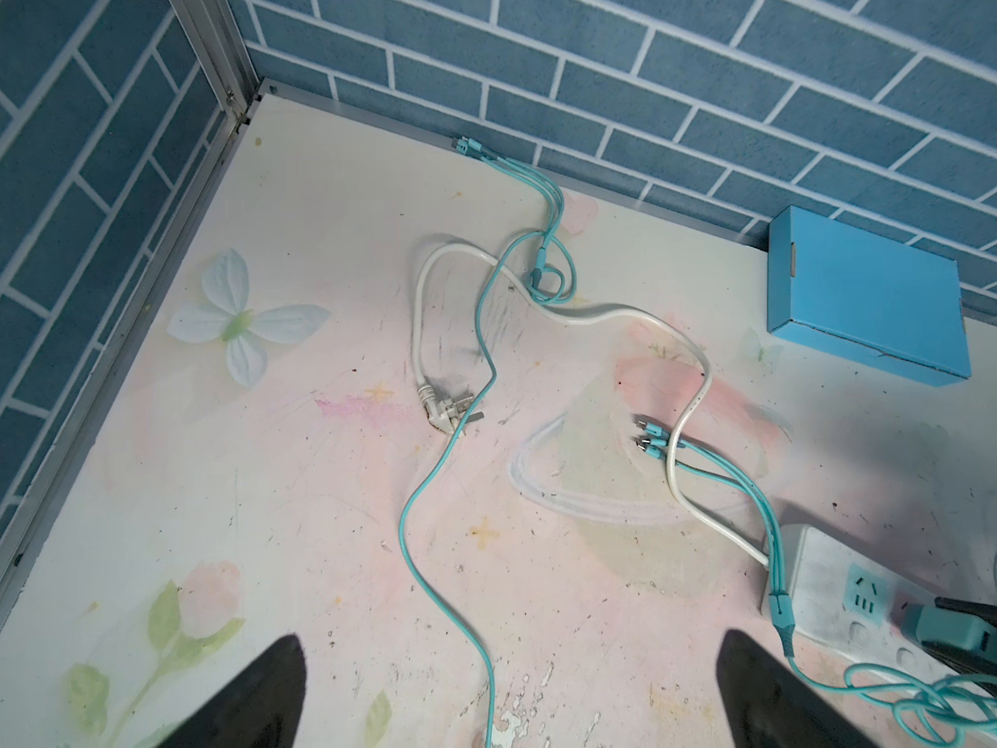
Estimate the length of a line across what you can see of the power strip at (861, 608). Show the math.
Real size ~ 7.7 cm
Edge pixels: (837, 652), (885, 567)
Apparent size = sqrt((885 - 837)**2 + (652 - 567)**2) = 98 px
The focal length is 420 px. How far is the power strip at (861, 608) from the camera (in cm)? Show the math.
Distance from the camera = focal length * real size / apparent size = 420 * 7.7 / 98 = 33.0 cm
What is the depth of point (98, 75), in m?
0.313
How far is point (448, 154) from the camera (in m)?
0.415
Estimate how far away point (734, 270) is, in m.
0.432
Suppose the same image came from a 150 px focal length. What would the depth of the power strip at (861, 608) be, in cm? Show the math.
Distance from the camera = focal length * real size / apparent size = 150 * 7.7 / 98 = 11.8 cm
